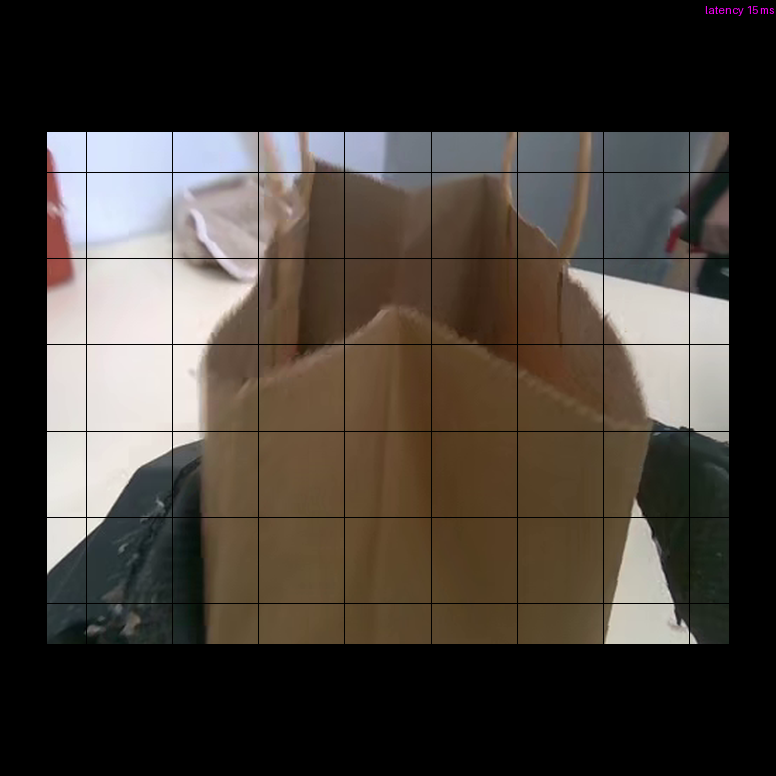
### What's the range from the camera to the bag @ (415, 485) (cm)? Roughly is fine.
The depth is 9 centimetres.

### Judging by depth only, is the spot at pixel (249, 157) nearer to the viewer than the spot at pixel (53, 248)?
no

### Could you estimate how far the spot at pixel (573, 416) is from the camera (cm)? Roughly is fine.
Roughly 7 centimetres from the viewpoint.

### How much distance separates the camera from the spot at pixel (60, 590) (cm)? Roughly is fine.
It's about 6 centimetres away.

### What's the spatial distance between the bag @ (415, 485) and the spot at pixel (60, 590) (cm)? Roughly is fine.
5 centimetres or so.

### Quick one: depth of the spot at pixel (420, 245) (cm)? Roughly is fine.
It's 11 centimetres away.

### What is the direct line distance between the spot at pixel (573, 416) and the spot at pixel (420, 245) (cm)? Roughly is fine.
Estimated: 6 centimetres.

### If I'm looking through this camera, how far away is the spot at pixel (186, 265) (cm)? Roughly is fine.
Looks like 55 centimetres.

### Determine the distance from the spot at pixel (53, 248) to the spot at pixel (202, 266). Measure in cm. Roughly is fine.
Approximately 13 centimetres.

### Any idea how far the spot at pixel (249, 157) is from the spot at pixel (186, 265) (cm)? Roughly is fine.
They're about 24 centimetres apart.

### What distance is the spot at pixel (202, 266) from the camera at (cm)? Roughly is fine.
I'd estimate 55 centimetres.

